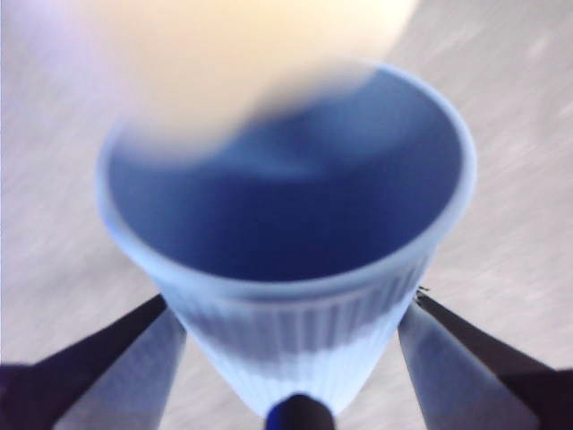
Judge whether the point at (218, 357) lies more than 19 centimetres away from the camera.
No.
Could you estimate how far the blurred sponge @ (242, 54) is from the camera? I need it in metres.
The camera is 0.12 metres from the blurred sponge @ (242, 54).
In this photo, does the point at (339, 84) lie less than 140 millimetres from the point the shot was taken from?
Yes.
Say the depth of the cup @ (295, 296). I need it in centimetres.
Its depth is about 6 centimetres.
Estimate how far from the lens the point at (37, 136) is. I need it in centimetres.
Approximately 17 centimetres.
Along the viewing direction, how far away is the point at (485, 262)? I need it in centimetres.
39 centimetres, roughly.
